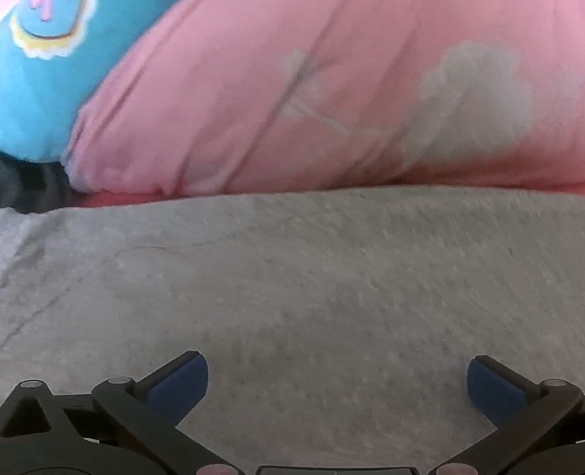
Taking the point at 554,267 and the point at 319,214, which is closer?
the point at 554,267

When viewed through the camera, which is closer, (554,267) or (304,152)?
(554,267)

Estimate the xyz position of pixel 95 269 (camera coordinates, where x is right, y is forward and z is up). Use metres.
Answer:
(-0.114, 0.213, -0.017)

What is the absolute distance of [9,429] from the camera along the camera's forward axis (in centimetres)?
6.8

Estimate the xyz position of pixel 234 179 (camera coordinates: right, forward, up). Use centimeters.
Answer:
(-3.9, 26.3, 3.8)

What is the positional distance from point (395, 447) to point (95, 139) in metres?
0.267

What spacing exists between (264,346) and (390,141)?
0.466ft

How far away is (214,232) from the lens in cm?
23.1

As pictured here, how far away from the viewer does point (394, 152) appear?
0.780ft

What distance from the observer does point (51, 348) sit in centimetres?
17.9

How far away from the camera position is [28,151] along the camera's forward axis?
286 millimetres

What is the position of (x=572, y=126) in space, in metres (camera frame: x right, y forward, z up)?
(0.197, 0.230, 0.083)

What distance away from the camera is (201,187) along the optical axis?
0.894 ft

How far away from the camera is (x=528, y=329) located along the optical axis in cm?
15.5

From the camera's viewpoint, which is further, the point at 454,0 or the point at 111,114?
the point at 111,114

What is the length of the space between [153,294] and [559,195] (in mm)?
254

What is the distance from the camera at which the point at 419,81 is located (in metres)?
0.216

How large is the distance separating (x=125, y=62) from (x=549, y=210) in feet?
0.917

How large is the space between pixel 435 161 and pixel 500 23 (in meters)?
0.105

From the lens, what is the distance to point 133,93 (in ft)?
0.758

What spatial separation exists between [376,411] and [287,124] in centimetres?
16.6
